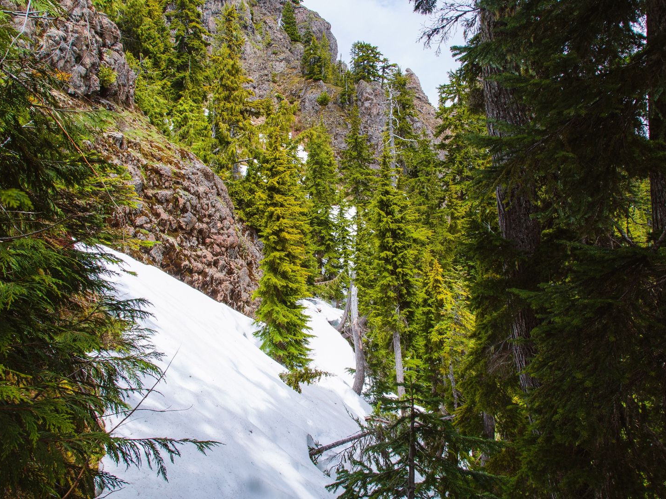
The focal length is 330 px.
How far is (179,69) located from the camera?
76.2ft

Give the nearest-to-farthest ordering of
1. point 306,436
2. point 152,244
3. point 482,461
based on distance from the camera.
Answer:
point 152,244, point 306,436, point 482,461

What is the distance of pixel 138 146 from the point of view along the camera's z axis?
39.9ft

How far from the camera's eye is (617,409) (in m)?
2.04

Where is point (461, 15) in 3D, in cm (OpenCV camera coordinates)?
(206, -374, 516)

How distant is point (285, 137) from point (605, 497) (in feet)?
50.8

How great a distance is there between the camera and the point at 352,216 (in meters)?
21.2

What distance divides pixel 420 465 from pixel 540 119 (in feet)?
10.2

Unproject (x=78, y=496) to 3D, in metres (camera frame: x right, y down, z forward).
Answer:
(-1.81, 1.76, 2.36)

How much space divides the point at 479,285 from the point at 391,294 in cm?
795

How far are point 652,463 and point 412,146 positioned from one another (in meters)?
24.1

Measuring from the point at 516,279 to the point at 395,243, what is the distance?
8265 mm

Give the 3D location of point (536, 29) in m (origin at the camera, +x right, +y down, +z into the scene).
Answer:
(1.93, -2.09, 3.04)

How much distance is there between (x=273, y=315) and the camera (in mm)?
12283

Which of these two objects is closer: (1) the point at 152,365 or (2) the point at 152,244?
(1) the point at 152,365

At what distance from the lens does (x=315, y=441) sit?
672 cm

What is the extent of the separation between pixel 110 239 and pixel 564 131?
13.1 ft

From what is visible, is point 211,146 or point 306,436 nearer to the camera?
point 306,436

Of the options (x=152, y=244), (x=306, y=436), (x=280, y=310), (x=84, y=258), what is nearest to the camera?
(x=84, y=258)

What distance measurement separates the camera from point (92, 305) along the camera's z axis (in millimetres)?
3132

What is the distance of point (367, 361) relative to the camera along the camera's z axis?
16.9m

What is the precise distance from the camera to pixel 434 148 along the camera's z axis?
18.4 metres

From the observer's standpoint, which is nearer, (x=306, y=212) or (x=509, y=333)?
(x=509, y=333)
